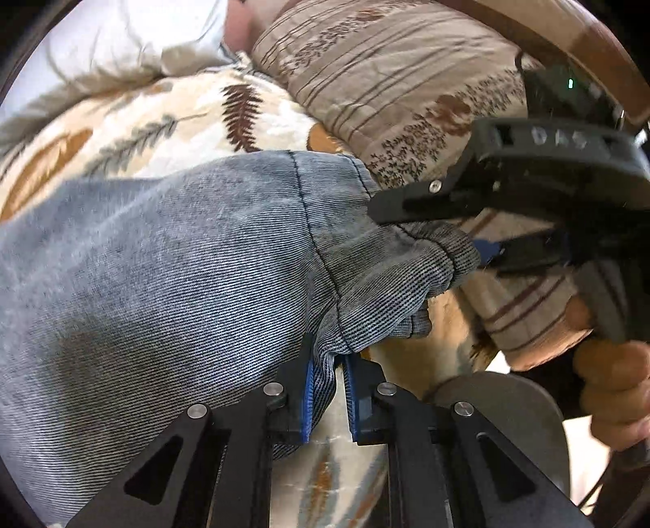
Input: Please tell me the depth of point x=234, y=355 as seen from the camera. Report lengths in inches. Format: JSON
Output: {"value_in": 4.2}
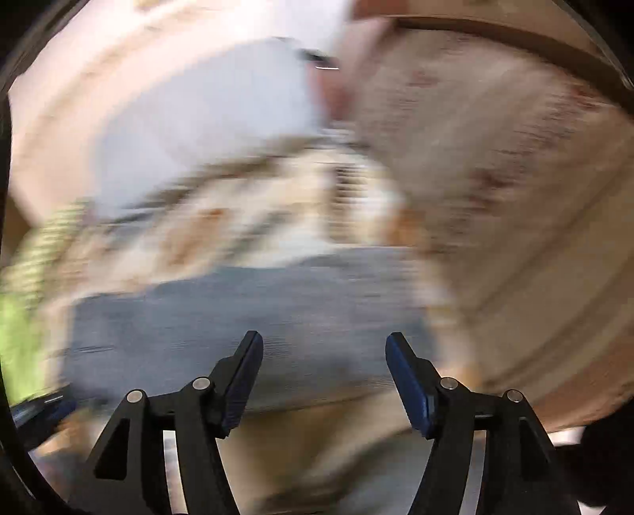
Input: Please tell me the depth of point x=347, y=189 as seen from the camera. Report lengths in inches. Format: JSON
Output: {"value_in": 16.7}
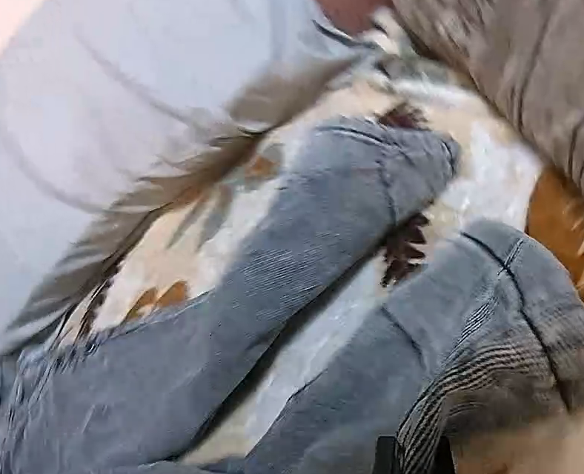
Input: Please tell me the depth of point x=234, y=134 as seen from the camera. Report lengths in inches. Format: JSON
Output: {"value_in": 18.1}
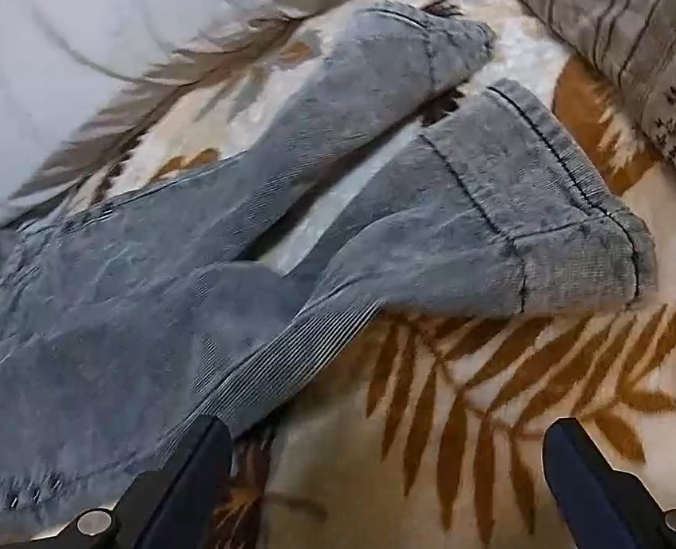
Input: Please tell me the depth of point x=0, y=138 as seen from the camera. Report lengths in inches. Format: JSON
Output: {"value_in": 19.1}
